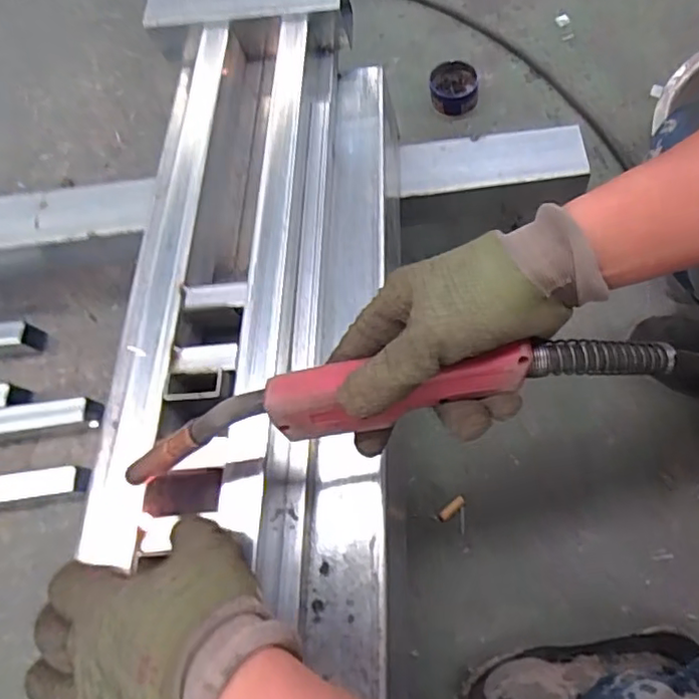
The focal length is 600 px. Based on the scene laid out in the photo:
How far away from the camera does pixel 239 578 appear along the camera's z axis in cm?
36.2

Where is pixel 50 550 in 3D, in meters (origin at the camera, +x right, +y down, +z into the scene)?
(-0.336, 0.220, 0.843)

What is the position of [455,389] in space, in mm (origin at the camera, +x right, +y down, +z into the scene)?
(62, 20, 345)

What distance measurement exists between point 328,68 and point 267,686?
1.835ft

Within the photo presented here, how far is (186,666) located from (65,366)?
0.673m

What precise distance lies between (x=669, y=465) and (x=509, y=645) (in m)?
0.271

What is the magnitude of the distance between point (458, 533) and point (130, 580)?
1.482 feet

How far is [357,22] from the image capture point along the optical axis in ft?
3.228

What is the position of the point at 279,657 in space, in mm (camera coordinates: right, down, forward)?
(-27, 136, 319)

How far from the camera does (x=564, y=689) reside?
53.5cm

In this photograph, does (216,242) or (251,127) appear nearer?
(216,242)

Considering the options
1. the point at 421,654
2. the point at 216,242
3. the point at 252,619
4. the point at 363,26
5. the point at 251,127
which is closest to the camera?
the point at 252,619

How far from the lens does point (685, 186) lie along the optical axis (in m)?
0.294

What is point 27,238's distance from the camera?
793mm

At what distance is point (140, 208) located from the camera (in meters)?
0.773

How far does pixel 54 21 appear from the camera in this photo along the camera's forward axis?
113.5 centimetres

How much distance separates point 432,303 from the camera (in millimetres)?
313

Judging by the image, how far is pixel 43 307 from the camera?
0.937m

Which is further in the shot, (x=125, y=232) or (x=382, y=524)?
(x=125, y=232)

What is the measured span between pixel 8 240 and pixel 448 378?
2.188 ft

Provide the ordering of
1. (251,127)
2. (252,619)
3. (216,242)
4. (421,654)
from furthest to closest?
(421,654) > (251,127) > (216,242) > (252,619)

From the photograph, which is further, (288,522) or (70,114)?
(70,114)

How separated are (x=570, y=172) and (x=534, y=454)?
0.351 metres
